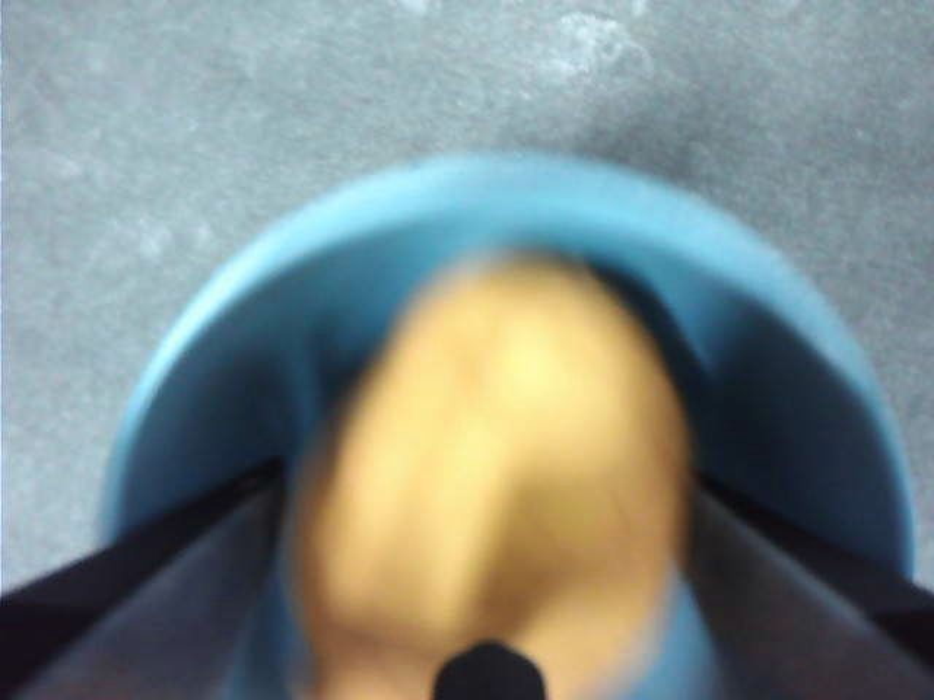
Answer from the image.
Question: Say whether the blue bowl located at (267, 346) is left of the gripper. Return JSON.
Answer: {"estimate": true}

